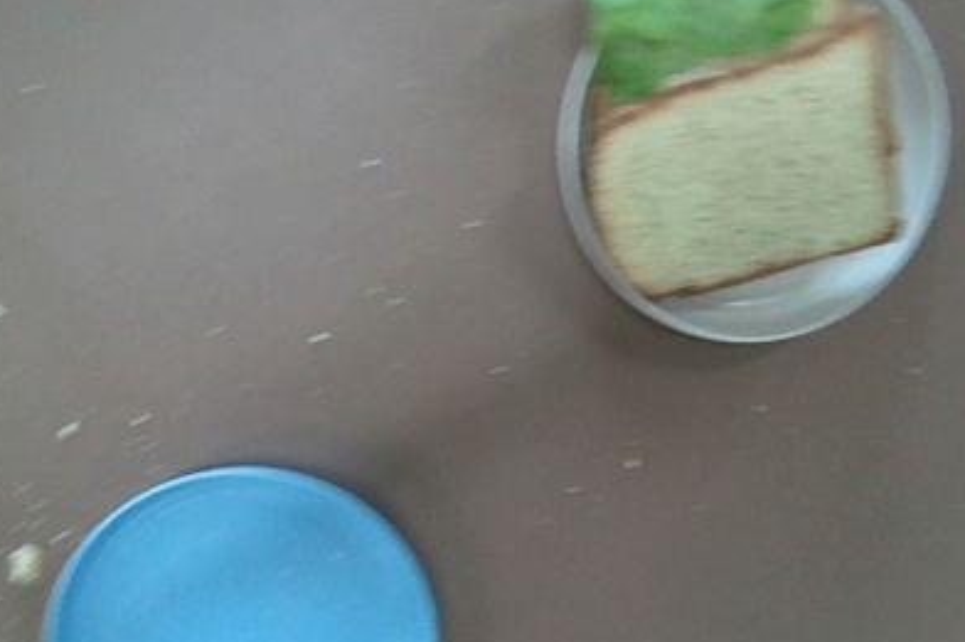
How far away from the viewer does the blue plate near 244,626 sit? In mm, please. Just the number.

506

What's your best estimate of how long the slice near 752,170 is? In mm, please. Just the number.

144

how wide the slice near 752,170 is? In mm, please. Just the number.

101

